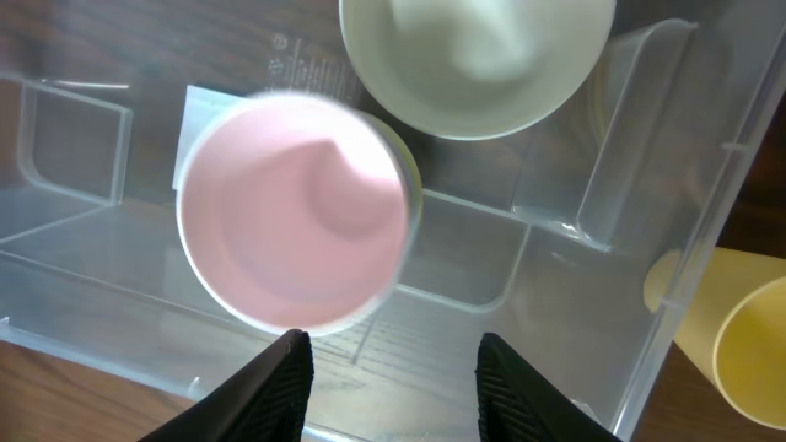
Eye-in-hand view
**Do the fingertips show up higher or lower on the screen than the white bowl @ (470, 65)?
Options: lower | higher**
lower

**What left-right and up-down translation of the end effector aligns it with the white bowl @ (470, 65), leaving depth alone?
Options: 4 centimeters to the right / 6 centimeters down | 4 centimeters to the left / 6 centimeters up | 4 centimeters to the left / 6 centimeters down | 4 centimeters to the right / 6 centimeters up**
4 centimeters to the right / 6 centimeters up

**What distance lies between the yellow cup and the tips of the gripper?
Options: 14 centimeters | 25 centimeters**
25 centimeters

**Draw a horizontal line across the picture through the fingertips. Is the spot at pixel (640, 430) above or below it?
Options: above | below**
below

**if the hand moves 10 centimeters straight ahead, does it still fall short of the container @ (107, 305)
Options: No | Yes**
Yes

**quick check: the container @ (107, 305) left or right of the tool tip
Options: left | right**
left

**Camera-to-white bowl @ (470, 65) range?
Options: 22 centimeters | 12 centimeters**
22 centimeters

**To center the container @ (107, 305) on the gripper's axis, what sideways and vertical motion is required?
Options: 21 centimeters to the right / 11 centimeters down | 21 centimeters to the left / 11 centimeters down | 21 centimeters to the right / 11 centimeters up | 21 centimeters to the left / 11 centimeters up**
21 centimeters to the left / 11 centimeters down

